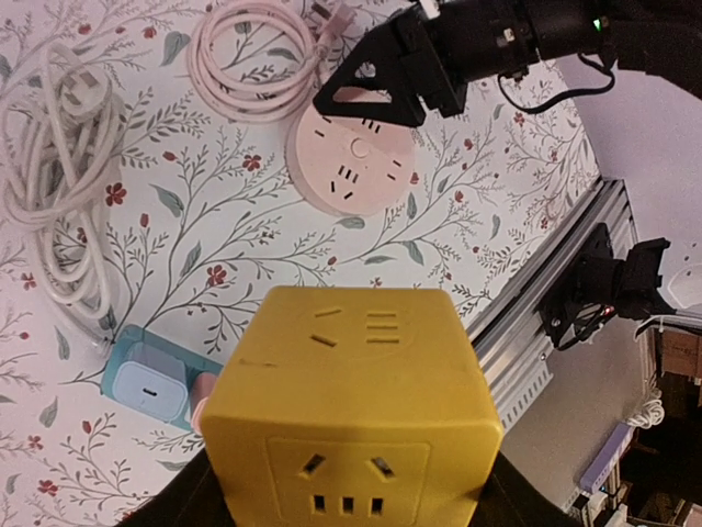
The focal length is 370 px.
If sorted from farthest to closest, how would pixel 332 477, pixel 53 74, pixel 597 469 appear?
1. pixel 597 469
2. pixel 53 74
3. pixel 332 477

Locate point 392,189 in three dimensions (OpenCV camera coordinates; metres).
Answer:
(0.036, -0.056, 0.299)

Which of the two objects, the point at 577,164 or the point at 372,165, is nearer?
the point at 372,165

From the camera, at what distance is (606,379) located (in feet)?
1.716

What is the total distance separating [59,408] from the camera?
0.697 feet

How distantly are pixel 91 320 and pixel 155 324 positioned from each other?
0.162 feet

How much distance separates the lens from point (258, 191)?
10.75 inches

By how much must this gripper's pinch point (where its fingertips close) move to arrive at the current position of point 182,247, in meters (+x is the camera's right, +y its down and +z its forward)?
(-0.119, -0.060, 0.159)

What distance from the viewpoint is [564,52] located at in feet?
0.569

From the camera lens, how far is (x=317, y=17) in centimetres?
28.2

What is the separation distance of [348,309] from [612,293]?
0.431 m

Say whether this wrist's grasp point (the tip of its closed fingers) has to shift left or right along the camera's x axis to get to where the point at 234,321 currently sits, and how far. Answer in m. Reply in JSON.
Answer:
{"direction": "left", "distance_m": 0.086}

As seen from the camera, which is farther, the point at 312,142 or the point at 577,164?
the point at 577,164

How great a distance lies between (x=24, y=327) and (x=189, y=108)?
0.679 feet

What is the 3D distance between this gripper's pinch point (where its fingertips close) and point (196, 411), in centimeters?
14.0

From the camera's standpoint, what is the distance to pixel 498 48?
18.2cm

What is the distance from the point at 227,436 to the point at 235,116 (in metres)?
0.251

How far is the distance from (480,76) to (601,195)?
41.8cm

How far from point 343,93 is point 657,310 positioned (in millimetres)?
394

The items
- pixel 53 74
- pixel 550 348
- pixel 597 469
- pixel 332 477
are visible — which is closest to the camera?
pixel 332 477

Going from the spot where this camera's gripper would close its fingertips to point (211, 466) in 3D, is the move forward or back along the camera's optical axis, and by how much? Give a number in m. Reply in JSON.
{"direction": "back", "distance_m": 0.022}

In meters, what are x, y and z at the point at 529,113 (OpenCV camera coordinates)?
(0.218, -0.173, 0.392)

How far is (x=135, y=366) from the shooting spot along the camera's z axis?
0.583ft

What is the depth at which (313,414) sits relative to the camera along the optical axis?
62mm

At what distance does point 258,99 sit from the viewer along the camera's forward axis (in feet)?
0.878

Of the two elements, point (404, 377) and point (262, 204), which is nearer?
point (404, 377)

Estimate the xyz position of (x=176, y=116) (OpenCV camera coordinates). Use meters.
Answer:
(-0.126, -0.104, 0.242)
